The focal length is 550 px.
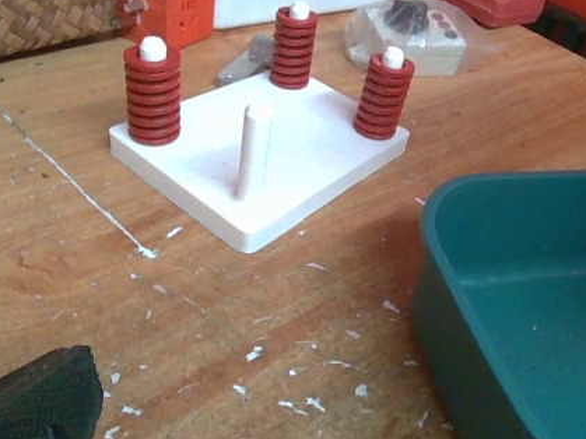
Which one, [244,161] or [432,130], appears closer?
[244,161]

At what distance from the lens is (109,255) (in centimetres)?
28.0

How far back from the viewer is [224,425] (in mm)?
222

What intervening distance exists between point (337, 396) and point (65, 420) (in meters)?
0.160

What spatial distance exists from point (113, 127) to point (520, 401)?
0.267 metres

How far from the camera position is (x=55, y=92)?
14.94 inches

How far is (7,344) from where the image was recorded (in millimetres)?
238

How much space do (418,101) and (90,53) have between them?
261 millimetres

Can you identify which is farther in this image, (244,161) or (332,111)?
(332,111)

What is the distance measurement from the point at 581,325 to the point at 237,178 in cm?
20.3

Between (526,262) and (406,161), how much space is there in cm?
11.4

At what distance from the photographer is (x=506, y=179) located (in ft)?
0.864

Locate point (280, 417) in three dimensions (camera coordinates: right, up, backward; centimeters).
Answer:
(-0.4, -7.9, -22.7)

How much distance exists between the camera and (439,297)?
0.702 ft

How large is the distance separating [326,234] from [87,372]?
8.59 inches

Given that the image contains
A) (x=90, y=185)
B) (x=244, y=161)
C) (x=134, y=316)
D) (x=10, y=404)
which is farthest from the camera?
(x=90, y=185)

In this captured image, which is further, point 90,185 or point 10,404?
point 90,185

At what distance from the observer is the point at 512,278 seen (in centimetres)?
29.6

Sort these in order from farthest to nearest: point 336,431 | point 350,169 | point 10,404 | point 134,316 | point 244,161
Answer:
1. point 350,169
2. point 244,161
3. point 134,316
4. point 336,431
5. point 10,404

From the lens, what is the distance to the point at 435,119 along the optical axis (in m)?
0.426

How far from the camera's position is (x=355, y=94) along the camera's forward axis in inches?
17.21

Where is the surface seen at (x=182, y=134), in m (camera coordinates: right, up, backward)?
(-0.066, 0.052, -0.336)

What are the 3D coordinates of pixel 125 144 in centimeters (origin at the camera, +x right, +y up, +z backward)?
(-9.6, 4.4, -32.4)
